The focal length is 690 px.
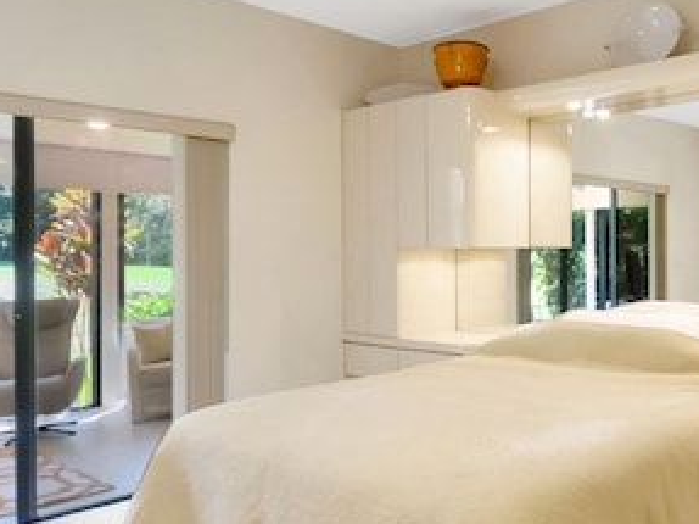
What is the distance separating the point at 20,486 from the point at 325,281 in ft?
5.70

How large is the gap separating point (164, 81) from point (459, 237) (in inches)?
65.5

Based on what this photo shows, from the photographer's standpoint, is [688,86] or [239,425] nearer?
[239,425]

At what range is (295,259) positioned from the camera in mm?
4142

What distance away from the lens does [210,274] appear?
3.84 metres

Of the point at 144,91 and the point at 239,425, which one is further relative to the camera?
the point at 144,91

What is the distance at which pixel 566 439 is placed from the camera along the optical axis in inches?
72.0

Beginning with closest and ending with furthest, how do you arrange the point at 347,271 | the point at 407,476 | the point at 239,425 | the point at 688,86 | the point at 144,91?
the point at 407,476
the point at 239,425
the point at 688,86
the point at 144,91
the point at 347,271

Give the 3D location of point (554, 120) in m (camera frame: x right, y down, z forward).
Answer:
(1.16, -0.80, 3.74)

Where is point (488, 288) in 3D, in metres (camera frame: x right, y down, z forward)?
(0.86, 0.16, 4.14)

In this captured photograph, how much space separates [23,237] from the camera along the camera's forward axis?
340cm

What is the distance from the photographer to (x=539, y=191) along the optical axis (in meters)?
3.79

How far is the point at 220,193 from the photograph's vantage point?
3.87 metres

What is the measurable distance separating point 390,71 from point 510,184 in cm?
127

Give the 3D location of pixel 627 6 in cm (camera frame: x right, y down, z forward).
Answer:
(140, -130, 324)

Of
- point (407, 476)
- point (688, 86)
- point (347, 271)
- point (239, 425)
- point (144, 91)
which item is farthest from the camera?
point (347, 271)

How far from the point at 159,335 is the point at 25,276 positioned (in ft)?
2.50

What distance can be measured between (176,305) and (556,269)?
2.03 meters

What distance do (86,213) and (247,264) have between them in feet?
2.62

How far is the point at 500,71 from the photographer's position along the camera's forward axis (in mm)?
3932

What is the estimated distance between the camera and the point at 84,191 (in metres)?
3.64

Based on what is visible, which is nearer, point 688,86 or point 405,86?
point 688,86

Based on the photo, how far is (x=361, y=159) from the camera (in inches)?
166
